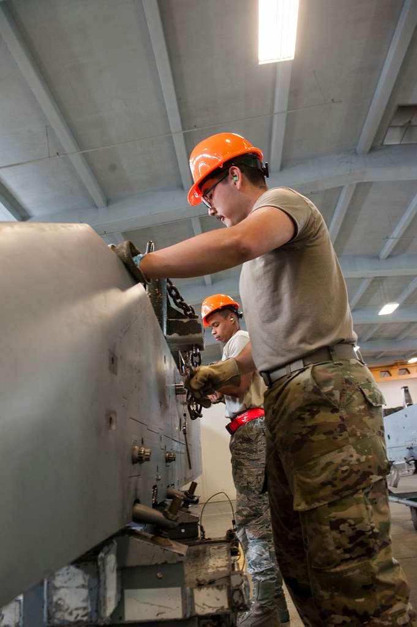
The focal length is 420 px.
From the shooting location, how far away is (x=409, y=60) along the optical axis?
4098 millimetres

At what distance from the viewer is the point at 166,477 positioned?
1.73 m

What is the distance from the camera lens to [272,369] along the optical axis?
1.42 meters

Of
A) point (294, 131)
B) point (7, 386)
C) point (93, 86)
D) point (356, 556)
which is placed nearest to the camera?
point (7, 386)

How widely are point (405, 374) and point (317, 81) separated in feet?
44.8

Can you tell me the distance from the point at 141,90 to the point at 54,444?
13.3 feet

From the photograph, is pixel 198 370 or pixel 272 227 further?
pixel 198 370

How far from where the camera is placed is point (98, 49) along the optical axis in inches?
138

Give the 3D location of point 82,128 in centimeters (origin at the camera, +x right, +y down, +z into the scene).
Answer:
(-128, -189, 425)

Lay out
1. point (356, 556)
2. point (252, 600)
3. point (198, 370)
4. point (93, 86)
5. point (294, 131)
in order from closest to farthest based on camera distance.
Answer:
1. point (356, 556)
2. point (198, 370)
3. point (252, 600)
4. point (93, 86)
5. point (294, 131)

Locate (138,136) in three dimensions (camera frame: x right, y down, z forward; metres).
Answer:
(-0.74, -1.89, 4.44)

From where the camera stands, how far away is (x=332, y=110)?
15.1 feet

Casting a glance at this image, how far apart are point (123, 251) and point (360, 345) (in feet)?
43.1

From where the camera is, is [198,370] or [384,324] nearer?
[198,370]

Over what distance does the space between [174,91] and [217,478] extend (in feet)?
23.0

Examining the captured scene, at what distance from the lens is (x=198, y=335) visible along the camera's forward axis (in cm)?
223

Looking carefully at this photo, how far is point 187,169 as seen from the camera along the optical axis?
4.91 meters

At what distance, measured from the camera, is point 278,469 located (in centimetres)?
142

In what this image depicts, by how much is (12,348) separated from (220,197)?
1.28 metres

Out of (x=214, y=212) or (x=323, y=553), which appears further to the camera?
(x=214, y=212)

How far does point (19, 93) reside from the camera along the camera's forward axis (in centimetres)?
378

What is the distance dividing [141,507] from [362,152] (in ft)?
17.3

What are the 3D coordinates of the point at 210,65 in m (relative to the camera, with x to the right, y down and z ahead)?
(0.02, -2.29, 3.85)
